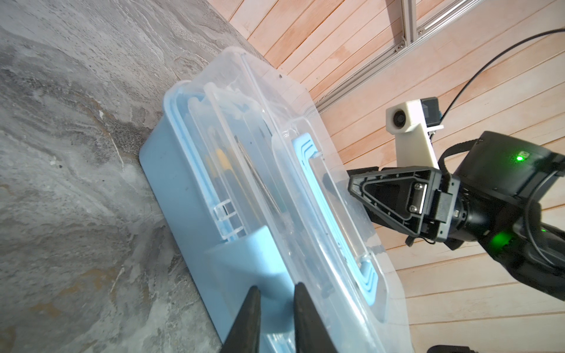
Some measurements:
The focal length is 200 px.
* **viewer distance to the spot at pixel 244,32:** 52.2 centimetres.
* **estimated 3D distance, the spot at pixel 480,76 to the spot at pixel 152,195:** 87.2 centimetres.
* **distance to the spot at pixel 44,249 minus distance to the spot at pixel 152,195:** -6.0 centimetres.
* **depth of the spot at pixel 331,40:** 61.8 centimetres.
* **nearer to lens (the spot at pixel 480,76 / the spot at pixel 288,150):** The spot at pixel 288,150.
